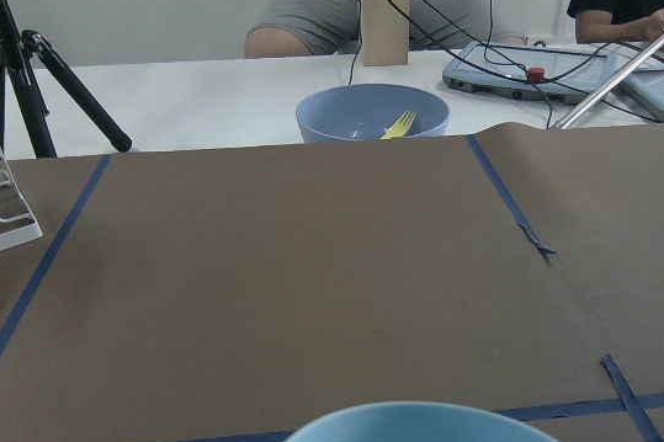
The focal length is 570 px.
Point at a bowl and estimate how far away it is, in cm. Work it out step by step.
Location: (357, 111)
Endpoints: (296, 115), (448, 107)
Span in pixels = √((448 - 296)² + (115 - 107)²) = 152 px
True span ≈ 19.6 cm
Depth = focal length × true span / span in pixels = 570 × 19.6 / 152 = 73.5 cm
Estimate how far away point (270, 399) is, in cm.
35.1
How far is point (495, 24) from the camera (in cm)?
133.1
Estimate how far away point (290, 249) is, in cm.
47.6
